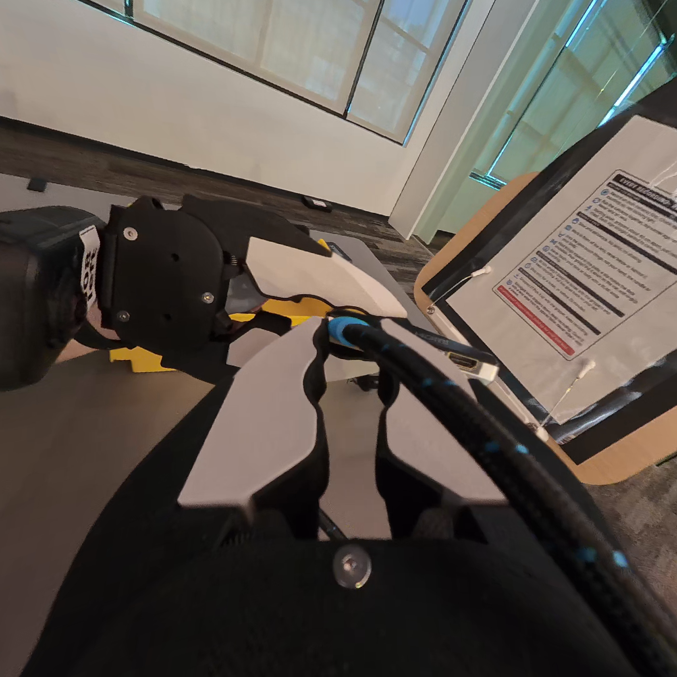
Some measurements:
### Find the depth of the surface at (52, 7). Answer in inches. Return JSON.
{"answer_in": 72.5}

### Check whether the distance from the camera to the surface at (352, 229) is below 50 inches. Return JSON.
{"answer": false}

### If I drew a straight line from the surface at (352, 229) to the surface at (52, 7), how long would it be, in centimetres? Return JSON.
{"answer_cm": 221.5}

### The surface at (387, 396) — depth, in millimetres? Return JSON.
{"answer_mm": 102}

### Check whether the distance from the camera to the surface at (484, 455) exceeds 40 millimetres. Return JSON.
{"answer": true}

